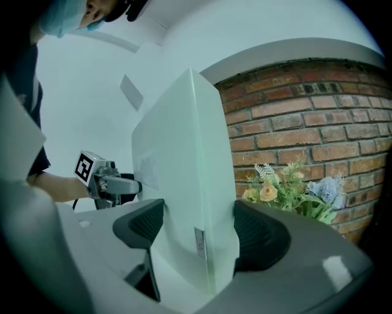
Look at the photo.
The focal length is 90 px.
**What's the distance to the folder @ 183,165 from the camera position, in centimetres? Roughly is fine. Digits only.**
7

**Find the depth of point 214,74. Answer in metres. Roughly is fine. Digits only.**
0.29

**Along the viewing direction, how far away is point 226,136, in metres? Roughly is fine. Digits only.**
0.09

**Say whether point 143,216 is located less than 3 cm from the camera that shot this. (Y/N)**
N

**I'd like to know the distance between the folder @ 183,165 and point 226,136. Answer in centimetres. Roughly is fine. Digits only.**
5

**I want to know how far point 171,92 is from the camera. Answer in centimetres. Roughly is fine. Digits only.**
8

